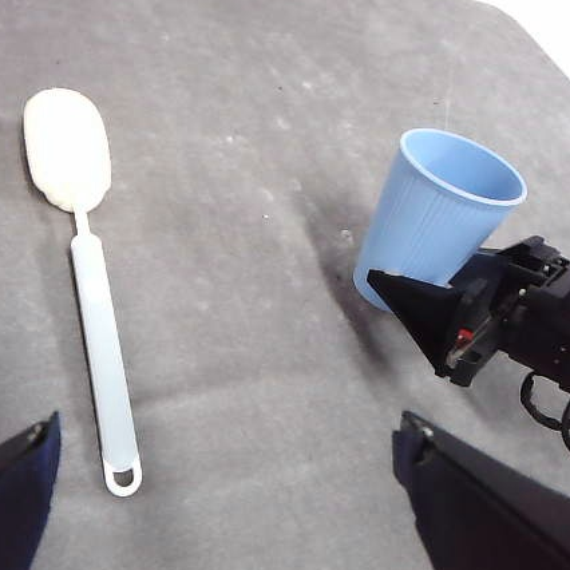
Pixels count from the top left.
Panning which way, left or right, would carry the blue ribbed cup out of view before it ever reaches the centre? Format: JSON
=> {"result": "left"}
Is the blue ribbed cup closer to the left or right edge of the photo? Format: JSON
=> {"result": "right"}
